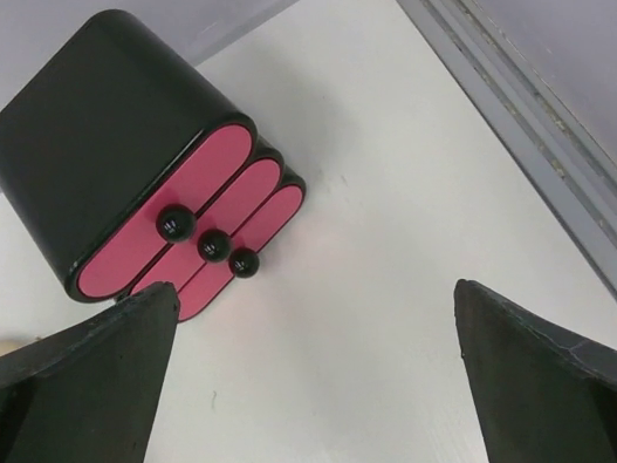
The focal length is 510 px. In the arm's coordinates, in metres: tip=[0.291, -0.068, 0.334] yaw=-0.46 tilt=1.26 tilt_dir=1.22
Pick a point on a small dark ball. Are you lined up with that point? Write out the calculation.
Small dark ball: pixel (176, 219)
Spot straight below the gripper: (436, 375)
Error right in the image: about -0.166 m
Error up in the image: about 0.106 m
Image right, in the arm's axes = (cos(yaw), sin(yaw)) = (cos(-0.46), sin(-0.46)) = (0.896, -0.444)
Image up, in the arm's axes = (-sin(yaw), cos(yaw)) = (0.444, 0.896)
Move = error right * image right + error up * image up = -0.166 * (0.896, -0.444) + 0.106 * (0.444, 0.896) = (-0.102, 0.169) m
New position = tip + move = (0.291, -0.068) + (-0.102, 0.169) = (0.189, 0.101) m
Distance to move = sqrt((-0.102)^2 + 0.169^2) = 0.197 m
Lined up (within 0.02 m)? 0.197 >= 0.02, so no
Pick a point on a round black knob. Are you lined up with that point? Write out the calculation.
Round black knob: pixel (214, 240)
Spot straight below the gripper: (436, 375)
Error right in the image: about -0.167 m
Error up in the image: about 0.109 m
Image right, in the arm's axes = (cos(yaw), sin(yaw)) = (cos(-0.46), sin(-0.46)) = (0.896, -0.444)
Image up, in the arm's axes = (-sin(yaw), cos(yaw)) = (0.444, 0.896)
Move = error right * image right + error up * image up = -0.167 * (0.896, -0.444) + 0.109 * (0.444, 0.896) = (-0.101, 0.172) m
New position = tip + move = (0.291, -0.068) + (-0.101, 0.172) = (0.190, 0.104) m
Distance to move = sqrt((-0.101)^2 + 0.172^2) = 0.199 m
Lined up (within 0.02 m)? 0.199 >= 0.02, so no
